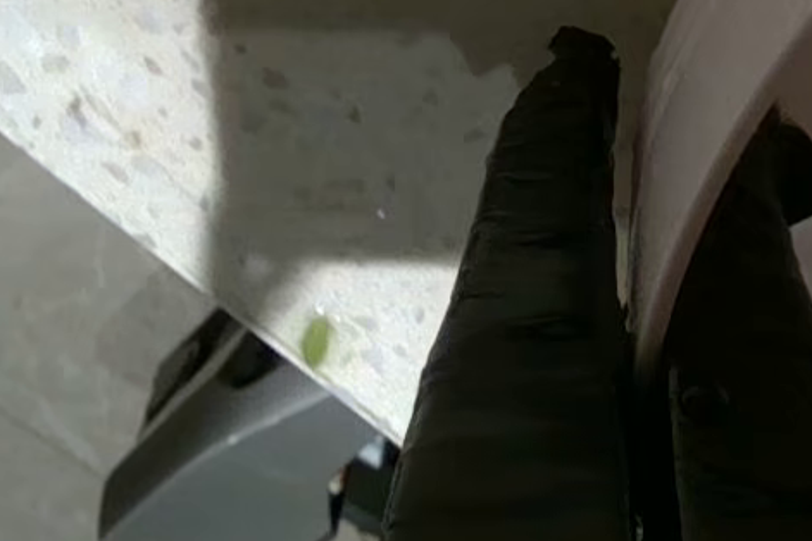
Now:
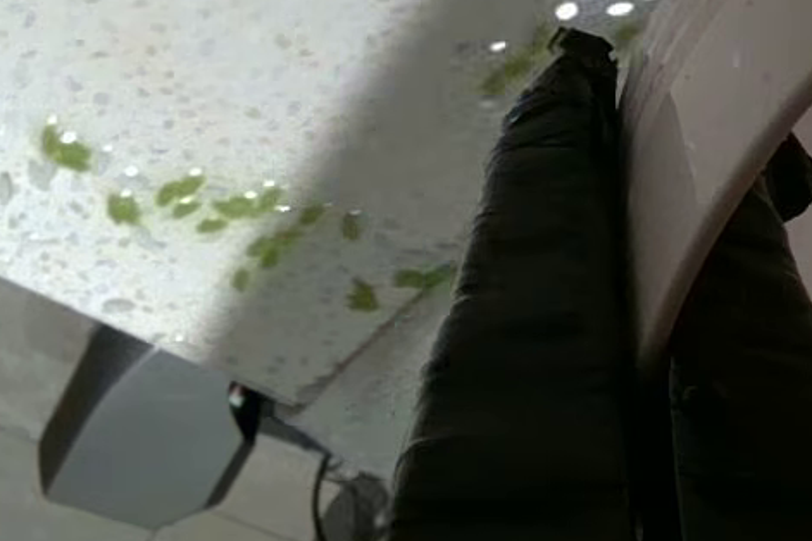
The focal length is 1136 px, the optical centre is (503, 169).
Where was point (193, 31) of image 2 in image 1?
out of view
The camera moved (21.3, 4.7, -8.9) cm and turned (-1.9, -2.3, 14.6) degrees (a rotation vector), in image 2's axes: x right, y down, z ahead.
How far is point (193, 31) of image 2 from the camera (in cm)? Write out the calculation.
Match in image 1: out of view, so can't triangulate
Estimated depth ≈ 27.4 cm
